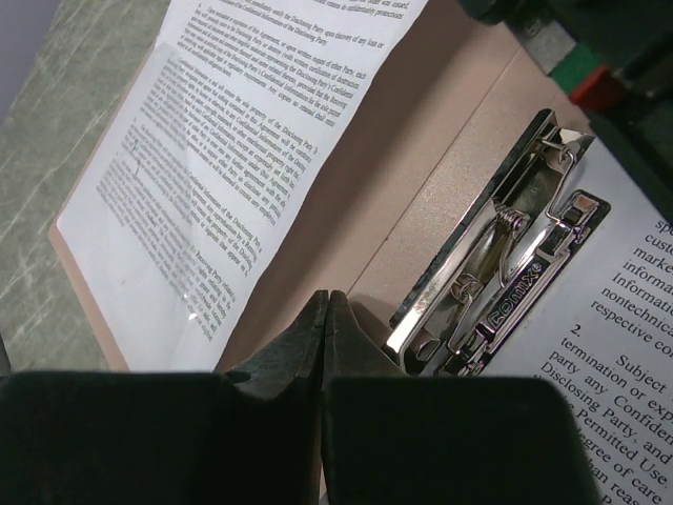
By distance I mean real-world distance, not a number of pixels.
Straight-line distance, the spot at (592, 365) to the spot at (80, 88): 15 inches.
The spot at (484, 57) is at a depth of 6 inches.
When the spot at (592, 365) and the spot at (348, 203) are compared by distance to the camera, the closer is the spot at (592, 365).
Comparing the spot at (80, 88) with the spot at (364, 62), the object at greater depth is the spot at (80, 88).
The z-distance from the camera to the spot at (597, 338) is 4 inches.
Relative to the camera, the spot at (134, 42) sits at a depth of 12 inches.
